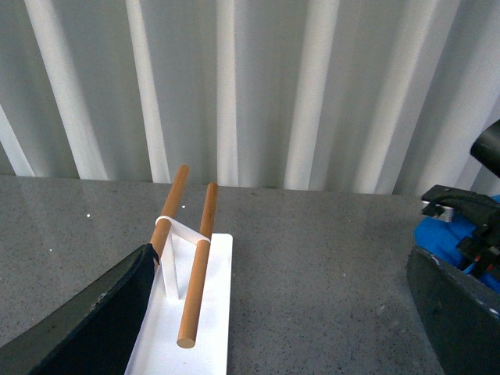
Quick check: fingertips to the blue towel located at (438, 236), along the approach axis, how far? About 23.7 cm.
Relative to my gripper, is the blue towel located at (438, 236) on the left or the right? Right!
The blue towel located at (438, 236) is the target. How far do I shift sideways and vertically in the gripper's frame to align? Right: 23.4 cm, down: 17.7 cm.
